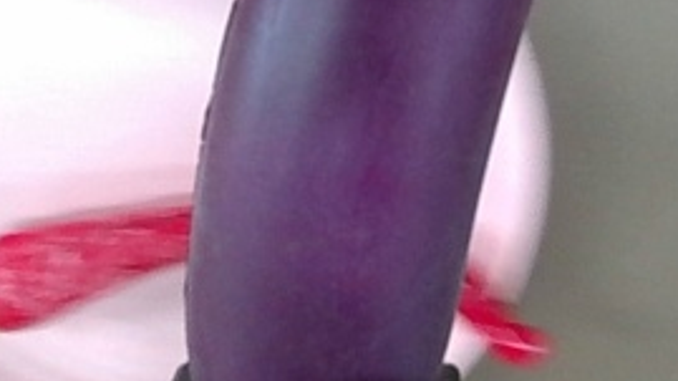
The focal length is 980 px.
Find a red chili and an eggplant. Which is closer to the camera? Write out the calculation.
Red chili: at (28, 273), depth: about 28.1 cm
Eggplant: at (376, 21), depth: about 10.7 cm
Depths: 10.7 < 28.1
Closer: eggplant
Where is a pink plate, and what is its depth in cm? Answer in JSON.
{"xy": [11, 29], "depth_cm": 27.5}
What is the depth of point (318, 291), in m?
0.114
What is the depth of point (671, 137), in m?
0.298
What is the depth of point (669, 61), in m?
0.291
